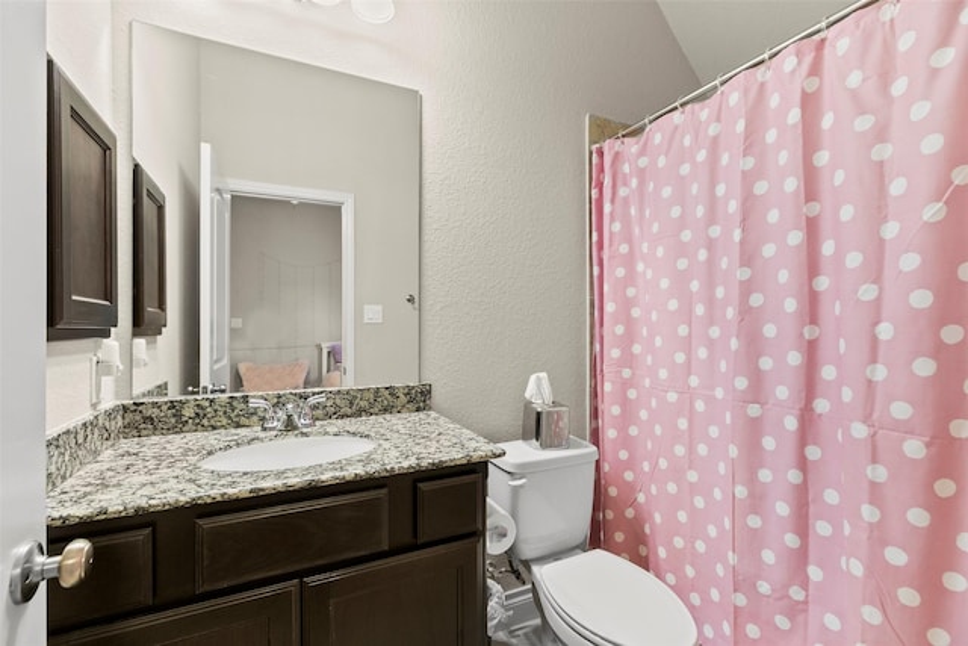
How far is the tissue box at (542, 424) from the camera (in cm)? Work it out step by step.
Endpoints: (553, 402), (553, 449)
Actual span ≈ 17.5 cm
Apparent span = 449 - 402 = 47 px
Focal length ≈ 440 px
Distance from the camera = focal length · actual span / apparent span = 440 · 17.5 / 47 = 163.8 cm
